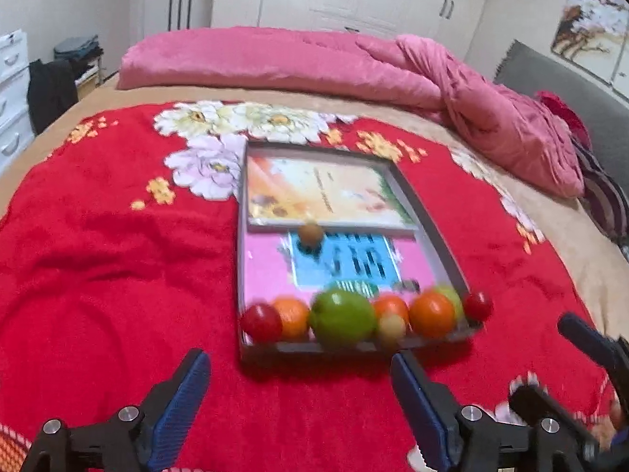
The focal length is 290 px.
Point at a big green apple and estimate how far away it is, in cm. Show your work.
Pixel: (342, 319)
Edge pixels: (312, 329), (371, 304)
Apparent span = √((371 - 312)² + (329 - 304)²) = 64 px
Real span ≈ 4.5 cm
Distance from the camera = focal length · real span / apparent span = 290 · 4.5 / 64 = 20.4 cm
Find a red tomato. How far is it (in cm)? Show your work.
Pixel: (261, 322)
Edge pixels: (253, 304), (267, 343)
Apparent span = √((267 - 253)² + (343 - 304)²) = 41 px
Real span ≈ 2.7 cm
Distance from the camera = focal length · real span / apparent span = 290 · 2.7 / 41 = 19.1 cm
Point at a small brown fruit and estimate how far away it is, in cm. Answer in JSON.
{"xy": [310, 233], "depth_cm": 28.7}
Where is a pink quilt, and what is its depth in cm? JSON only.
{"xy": [309, 64], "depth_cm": 61.1}
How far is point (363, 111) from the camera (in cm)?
63.1
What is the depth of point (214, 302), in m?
0.245
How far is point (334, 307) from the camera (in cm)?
19.5
